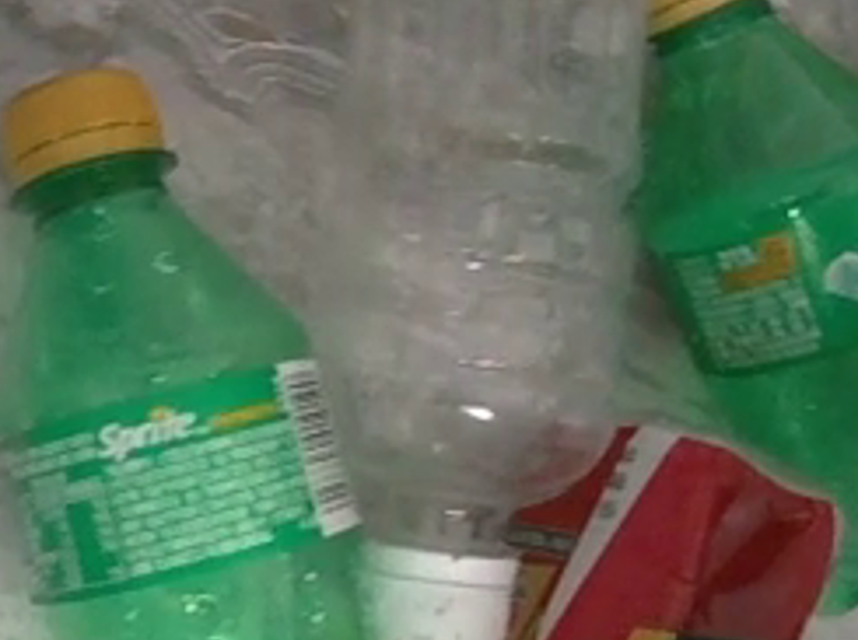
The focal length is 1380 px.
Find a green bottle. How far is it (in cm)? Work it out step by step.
Location: (162, 424)
Opposite edges: (36, 559), (342, 472)
Span in pixels = √((342 − 36)² + (559 − 472)²) = 318 px
Actual span ≈ 5.6 cm
Distance = focal length × actual span ÷ span in pixels = 1380 × 5.6 ÷ 318 = 24.3 cm
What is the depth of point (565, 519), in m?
0.283
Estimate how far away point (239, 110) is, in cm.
29.5
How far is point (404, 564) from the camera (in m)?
0.273
